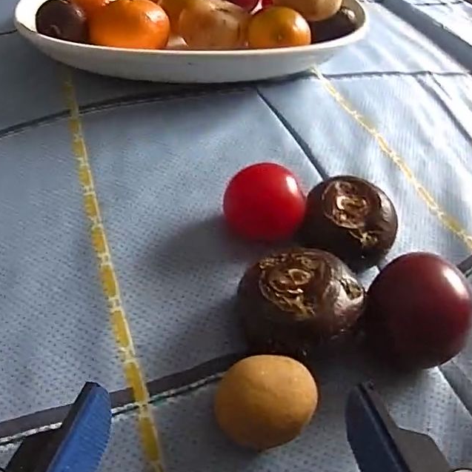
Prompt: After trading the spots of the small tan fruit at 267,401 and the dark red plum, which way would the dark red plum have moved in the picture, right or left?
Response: left

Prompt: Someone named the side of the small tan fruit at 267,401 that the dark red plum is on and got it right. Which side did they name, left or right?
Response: right

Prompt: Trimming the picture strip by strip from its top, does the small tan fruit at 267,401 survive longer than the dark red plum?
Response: yes

